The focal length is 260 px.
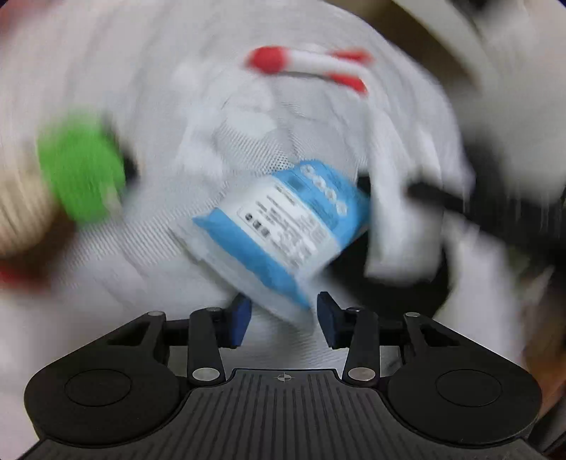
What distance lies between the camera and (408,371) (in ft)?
0.199

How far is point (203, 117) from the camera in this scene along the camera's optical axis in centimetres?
21.3

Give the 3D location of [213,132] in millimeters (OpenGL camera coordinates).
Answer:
(-61, 89, -212)

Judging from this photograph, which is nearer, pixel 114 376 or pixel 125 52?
pixel 114 376

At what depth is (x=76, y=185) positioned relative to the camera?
0.388 feet

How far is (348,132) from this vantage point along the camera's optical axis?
29.6cm

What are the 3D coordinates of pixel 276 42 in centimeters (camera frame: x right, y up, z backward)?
(-1.2, 27.9, -31.3)

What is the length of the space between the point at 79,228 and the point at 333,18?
656 mm

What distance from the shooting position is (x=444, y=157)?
404 mm

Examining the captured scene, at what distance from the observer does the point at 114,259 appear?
0.147m

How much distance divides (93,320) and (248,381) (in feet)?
0.428

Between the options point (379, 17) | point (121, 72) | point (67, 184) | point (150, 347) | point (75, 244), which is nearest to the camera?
point (150, 347)

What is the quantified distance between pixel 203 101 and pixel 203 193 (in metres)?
0.098

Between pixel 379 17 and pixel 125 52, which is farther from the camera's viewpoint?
pixel 379 17

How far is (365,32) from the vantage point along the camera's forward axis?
0.520 m

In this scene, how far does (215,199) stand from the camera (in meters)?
0.194

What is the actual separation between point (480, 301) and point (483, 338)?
0.062 meters

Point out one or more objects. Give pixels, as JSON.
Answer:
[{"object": "blue-and-white wipe packet", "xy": [283, 226]}]
